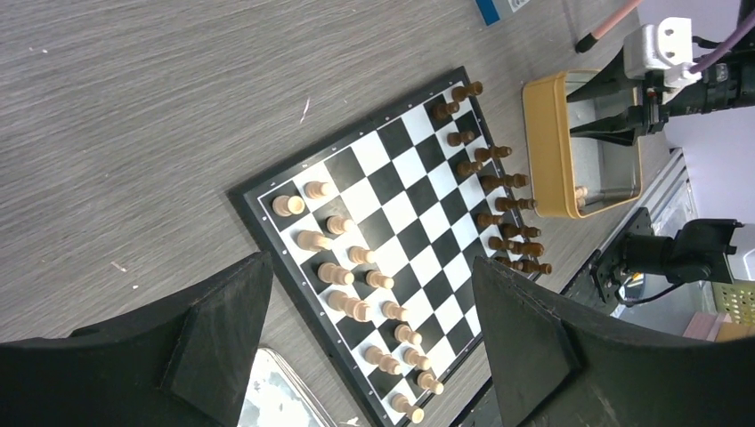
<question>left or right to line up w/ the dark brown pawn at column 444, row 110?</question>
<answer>right</answer>
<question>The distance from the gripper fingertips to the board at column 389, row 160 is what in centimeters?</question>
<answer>22.8 cm</answer>
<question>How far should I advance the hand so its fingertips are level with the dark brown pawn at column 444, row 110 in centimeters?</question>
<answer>24.4 cm</answer>
